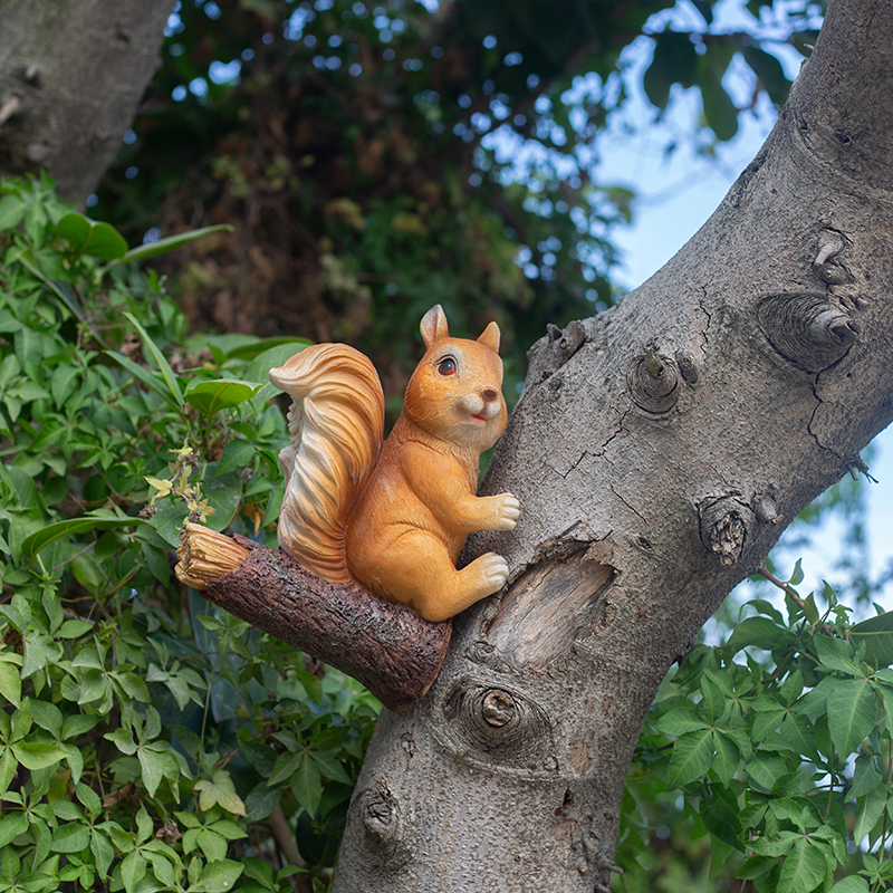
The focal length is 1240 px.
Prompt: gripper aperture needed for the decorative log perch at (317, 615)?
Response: 44 millimetres

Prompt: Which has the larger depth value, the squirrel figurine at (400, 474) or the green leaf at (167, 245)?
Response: the green leaf

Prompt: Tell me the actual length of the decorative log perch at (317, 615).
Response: 174 millimetres

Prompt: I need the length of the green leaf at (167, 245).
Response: 113 millimetres

